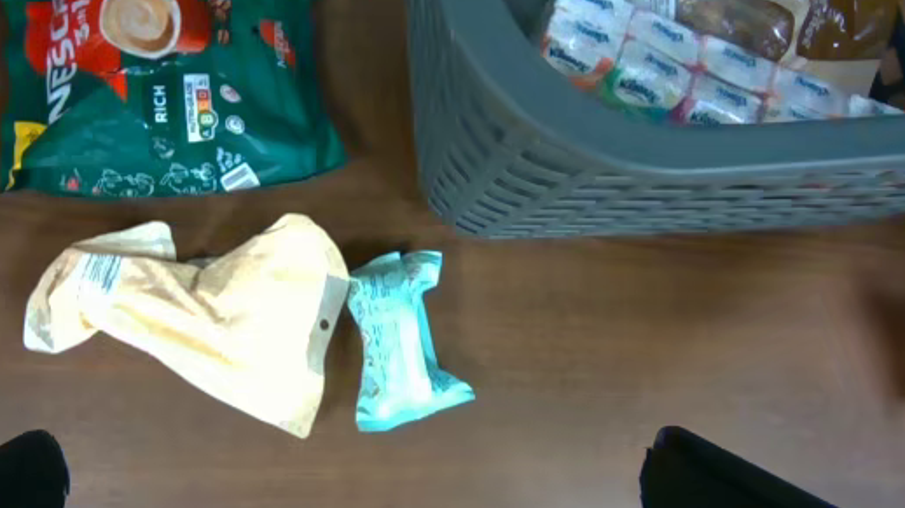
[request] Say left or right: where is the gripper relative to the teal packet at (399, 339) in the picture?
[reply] Left.
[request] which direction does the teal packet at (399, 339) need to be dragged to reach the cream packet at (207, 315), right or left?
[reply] Left.
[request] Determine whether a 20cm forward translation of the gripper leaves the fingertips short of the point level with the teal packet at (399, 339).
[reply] Yes.
